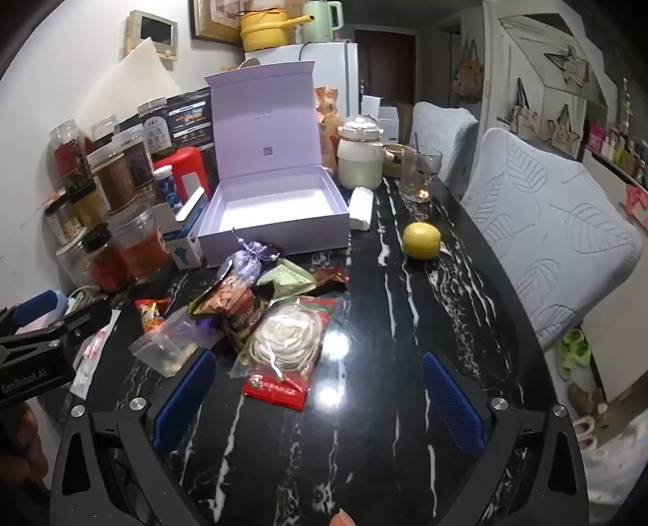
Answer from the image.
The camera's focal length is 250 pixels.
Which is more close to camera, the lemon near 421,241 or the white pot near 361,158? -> The lemon is in front.
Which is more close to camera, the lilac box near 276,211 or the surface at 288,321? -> The surface at 288,321 is in front.
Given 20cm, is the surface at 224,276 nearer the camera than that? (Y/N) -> N
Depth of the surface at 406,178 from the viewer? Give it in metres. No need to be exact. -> The camera is 0.46m from the surface at 406,178.
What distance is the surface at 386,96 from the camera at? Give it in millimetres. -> 2972mm.
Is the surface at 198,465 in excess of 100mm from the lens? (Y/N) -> Y
